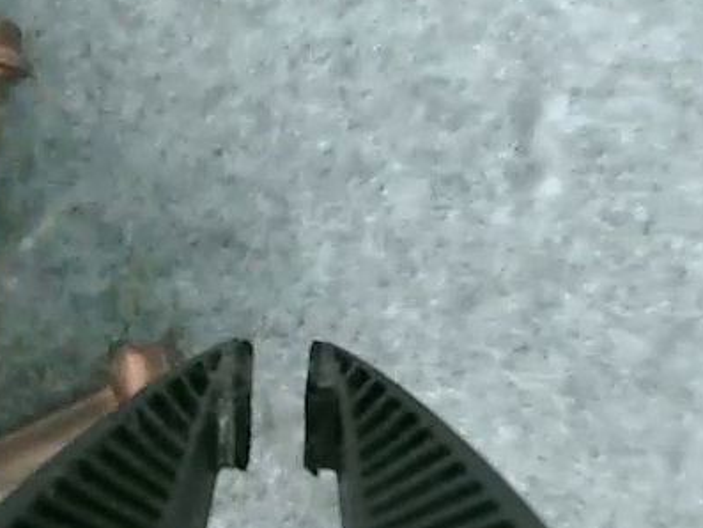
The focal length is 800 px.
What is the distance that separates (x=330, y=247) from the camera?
0.506 feet

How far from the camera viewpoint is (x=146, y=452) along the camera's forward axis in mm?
97

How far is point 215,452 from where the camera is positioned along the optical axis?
0.109m

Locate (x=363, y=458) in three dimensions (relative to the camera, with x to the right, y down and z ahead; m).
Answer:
(0.002, 0.025, 0.106)

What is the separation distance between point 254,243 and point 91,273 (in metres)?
0.032

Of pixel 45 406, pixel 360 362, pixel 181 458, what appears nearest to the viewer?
pixel 181 458

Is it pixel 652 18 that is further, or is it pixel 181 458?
pixel 652 18

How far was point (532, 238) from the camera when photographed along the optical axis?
0.157 metres

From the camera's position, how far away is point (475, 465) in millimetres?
101

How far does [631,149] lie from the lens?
0.159 metres

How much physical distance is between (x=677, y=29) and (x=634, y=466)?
8.6 centimetres

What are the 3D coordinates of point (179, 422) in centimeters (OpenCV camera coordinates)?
(-2.2, 2.1, 10.4)

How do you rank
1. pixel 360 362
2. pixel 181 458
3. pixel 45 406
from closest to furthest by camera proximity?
pixel 181 458 < pixel 360 362 < pixel 45 406

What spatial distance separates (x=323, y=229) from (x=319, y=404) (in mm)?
46

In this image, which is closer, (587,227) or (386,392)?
(386,392)

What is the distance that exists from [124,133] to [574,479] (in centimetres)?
10.8

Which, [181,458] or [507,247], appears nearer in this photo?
[181,458]

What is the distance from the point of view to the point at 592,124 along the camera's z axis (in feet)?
0.521

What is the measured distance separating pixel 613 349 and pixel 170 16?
108 mm

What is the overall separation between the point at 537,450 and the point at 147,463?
83 millimetres

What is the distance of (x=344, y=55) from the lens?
15.7cm

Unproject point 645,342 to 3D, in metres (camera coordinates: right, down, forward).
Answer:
(0.056, 0.015, 0.157)

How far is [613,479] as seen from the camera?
0.508ft
